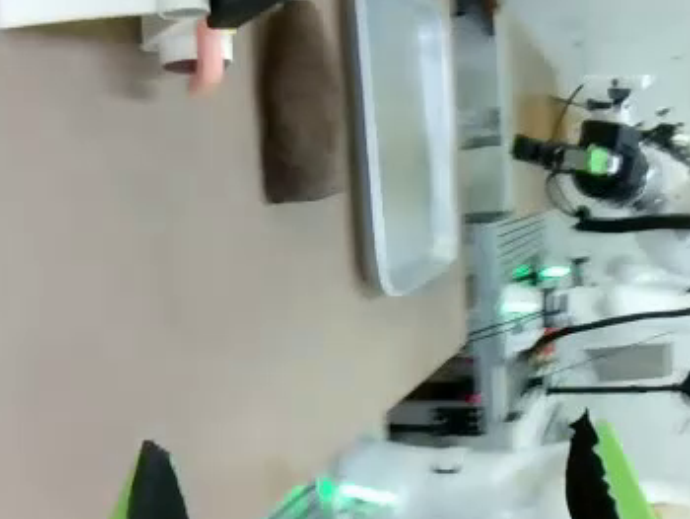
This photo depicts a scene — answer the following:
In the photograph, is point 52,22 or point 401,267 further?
point 401,267

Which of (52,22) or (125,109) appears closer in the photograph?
(52,22)

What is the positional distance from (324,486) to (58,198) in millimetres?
719

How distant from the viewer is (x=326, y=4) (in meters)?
0.675

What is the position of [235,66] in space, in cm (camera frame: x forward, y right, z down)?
(52.8, -8.4, -14.8)

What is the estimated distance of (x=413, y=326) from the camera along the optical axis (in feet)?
2.898

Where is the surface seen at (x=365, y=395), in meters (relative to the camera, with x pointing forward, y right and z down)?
(0.750, 0.022, 0.145)

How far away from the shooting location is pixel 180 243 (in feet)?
1.531

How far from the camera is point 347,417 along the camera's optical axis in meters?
0.708

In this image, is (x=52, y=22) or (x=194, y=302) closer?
(x=52, y=22)

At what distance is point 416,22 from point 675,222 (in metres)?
0.433

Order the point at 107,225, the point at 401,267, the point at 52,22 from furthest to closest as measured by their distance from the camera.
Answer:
the point at 401,267 → the point at 107,225 → the point at 52,22

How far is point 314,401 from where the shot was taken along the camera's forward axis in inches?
25.08

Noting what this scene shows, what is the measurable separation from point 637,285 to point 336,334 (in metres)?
1.740

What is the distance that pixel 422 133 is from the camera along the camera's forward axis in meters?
0.942

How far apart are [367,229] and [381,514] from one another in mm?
443

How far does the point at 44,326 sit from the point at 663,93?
380.8cm

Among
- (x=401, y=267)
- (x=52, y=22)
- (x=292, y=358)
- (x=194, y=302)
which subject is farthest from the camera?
(x=401, y=267)

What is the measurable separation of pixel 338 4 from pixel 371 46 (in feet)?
0.301

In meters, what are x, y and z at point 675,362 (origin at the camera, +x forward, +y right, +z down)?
(2.726, 1.373, 0.425)

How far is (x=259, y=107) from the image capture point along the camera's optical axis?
1.829 feet

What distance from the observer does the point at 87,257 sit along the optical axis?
0.388 metres

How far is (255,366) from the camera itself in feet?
1.807
